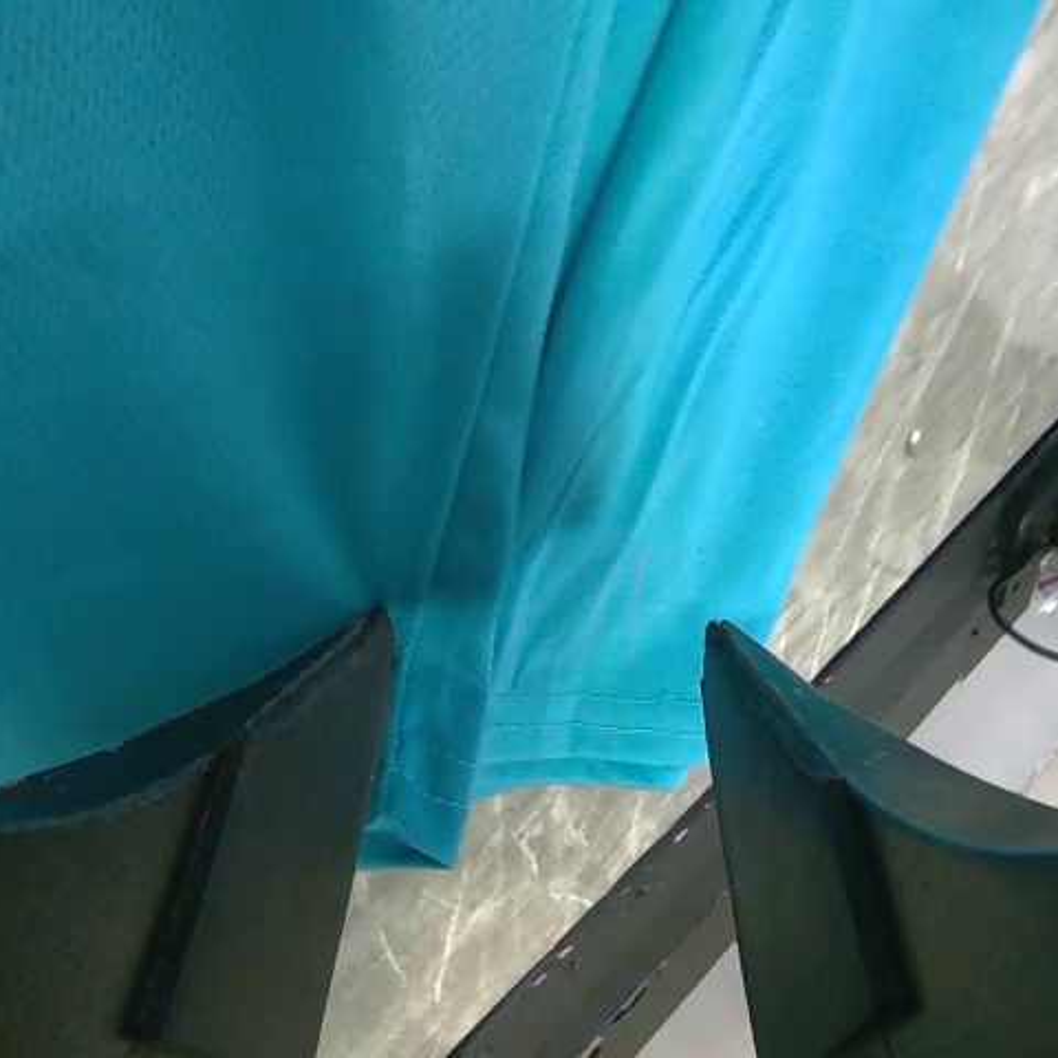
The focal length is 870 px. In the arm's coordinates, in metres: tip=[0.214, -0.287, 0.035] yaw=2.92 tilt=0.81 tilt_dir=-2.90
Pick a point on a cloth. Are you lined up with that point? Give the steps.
Cloth: at (477, 318)
Spot straight below the gripper: (489, 597)
Error right in the picture ~ 0.003 m
Error up in the picture ~ 0.051 m
Picture right, in the arm's axes = (cos(yaw), sin(yaw)) = (cos(2.92), sin(2.92)) = (-0.976, 0.220)
Picture up, in the arm's axes = (-sin(yaw), cos(yaw)) = (-0.220, -0.976)
Move = error right * picture right + error up * picture up = 0.003 * (-0.976, 0.220) + 0.051 * (-0.220, -0.976) = (-0.014, -0.049) m
Target = tip + move = (0.214, -0.287) + (-0.014, -0.049) = (0.200, -0.336) m
Length of the move = sqrt((-0.014)**2 + (-0.049)**2) = 0.051 m
Lined up (within 0.02 m)? 0.051 >= 0.02, so no
